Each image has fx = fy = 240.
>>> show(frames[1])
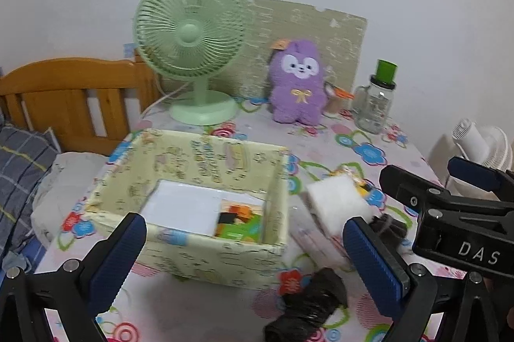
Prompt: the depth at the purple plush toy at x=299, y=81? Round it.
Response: It's 50 cm away.

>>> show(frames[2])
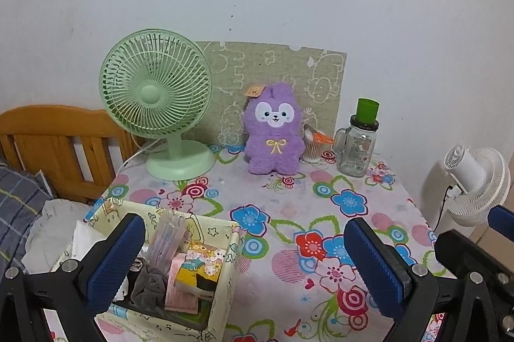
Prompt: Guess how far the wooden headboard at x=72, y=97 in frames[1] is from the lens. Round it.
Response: The camera is 63 cm from the wooden headboard at x=72, y=97 in frames[1].

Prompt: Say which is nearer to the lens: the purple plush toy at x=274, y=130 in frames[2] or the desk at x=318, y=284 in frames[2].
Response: The desk, I think.

